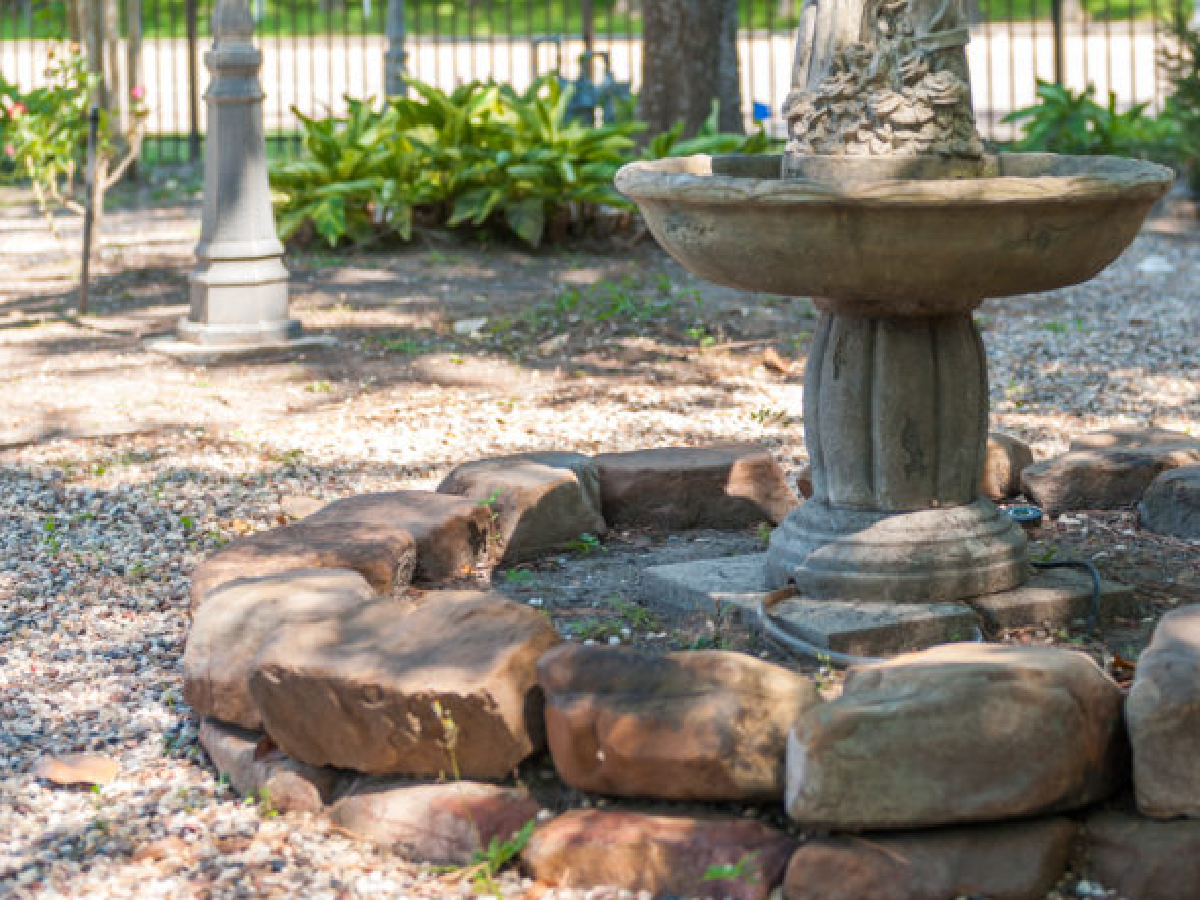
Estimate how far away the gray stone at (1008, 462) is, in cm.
587.1
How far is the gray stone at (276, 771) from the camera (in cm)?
396.9
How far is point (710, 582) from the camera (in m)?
4.852
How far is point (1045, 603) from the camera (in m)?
4.633
